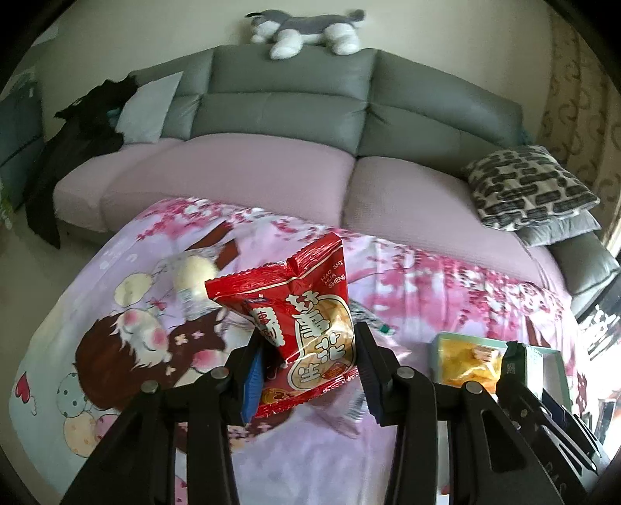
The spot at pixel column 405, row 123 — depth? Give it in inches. 29.9
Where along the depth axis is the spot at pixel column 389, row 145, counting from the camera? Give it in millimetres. 799
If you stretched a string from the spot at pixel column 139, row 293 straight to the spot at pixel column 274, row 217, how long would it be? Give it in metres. 0.260
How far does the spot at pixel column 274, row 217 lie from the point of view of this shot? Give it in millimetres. 418
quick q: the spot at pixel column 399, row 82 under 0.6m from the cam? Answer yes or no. no
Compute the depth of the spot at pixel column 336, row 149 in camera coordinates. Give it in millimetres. 819
